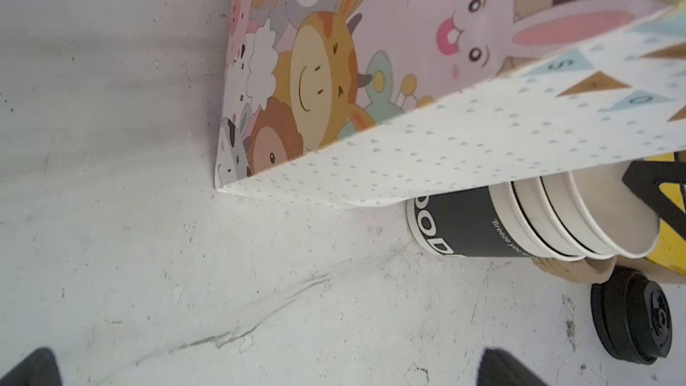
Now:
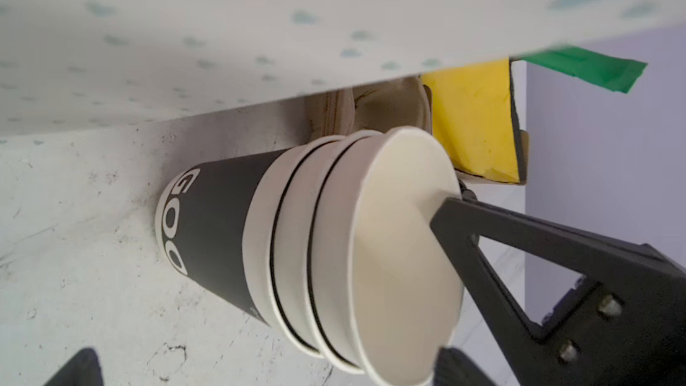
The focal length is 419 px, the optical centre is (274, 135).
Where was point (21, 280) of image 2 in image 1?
[335, 291]
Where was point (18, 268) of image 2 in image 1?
[334, 283]
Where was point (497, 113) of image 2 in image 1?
hidden
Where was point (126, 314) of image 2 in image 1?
[390, 333]
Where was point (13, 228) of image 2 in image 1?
[332, 256]
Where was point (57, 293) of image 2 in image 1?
[353, 305]
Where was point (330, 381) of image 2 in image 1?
out of view
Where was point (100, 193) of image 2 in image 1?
[374, 241]
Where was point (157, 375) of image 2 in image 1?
out of view
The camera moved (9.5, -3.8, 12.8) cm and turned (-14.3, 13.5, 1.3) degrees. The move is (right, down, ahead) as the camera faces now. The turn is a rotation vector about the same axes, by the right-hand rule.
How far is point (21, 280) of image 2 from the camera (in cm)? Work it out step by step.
In image 1: (335, 291)
Lens distortion: small, but non-square pixels can throw off triangulation
Depth by eye ~ 20.5 cm
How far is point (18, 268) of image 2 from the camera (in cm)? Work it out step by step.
In image 1: (334, 283)
Lens distortion: small, but non-square pixels can throw off triangulation
Depth by eye ~ 20.4 cm
